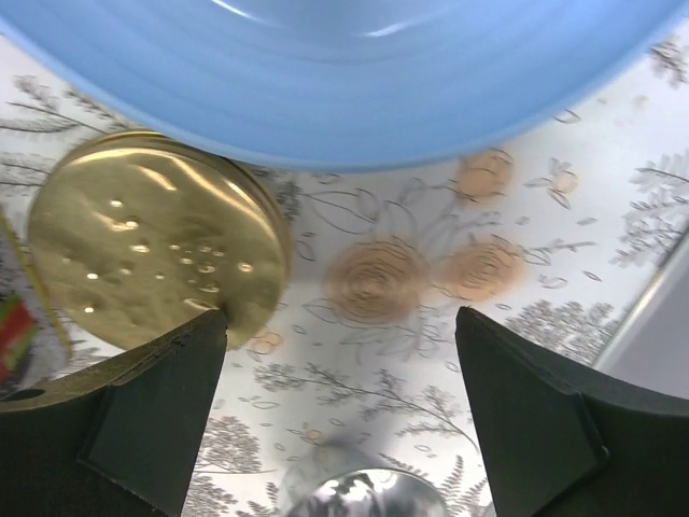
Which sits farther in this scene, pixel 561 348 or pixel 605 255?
pixel 561 348

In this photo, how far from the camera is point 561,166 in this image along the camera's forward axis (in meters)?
0.143

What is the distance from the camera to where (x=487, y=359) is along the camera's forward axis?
0.118m

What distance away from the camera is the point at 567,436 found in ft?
0.247

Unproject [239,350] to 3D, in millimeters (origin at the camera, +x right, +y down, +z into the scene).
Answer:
(-44, 36, 176)

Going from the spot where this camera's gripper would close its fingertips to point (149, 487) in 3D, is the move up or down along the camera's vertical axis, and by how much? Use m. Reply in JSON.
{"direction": "down", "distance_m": 0.030}

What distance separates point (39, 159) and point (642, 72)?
188mm

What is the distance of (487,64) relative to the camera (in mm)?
113

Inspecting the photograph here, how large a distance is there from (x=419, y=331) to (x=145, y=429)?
0.377ft

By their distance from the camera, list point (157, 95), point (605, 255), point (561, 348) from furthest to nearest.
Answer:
point (561, 348), point (605, 255), point (157, 95)

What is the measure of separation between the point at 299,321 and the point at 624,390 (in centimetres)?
11.6

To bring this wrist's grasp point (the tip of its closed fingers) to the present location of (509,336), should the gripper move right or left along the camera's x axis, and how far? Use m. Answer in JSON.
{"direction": "right", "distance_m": 0.045}

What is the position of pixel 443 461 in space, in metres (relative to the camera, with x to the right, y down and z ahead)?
(0.053, 0.108, 0.229)

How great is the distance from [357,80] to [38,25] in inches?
2.87

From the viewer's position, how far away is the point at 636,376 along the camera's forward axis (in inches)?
8.02

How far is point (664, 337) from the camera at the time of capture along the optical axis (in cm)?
19.2

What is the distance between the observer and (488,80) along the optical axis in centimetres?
11.2

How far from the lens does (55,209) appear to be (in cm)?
12.2

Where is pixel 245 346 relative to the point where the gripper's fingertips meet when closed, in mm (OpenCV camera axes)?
(-40, 15, 26)

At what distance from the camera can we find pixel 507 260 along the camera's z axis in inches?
6.38

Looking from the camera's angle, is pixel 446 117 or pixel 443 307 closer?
pixel 446 117

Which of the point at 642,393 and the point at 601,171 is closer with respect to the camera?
the point at 642,393

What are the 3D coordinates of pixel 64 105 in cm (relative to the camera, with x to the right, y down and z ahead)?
(-8.2, -4.6, 12.2)

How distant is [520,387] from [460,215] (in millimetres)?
71

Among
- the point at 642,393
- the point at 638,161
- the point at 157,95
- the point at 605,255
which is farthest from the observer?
the point at 605,255

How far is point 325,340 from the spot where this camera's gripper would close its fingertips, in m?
0.031

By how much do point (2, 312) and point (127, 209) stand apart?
0.059m
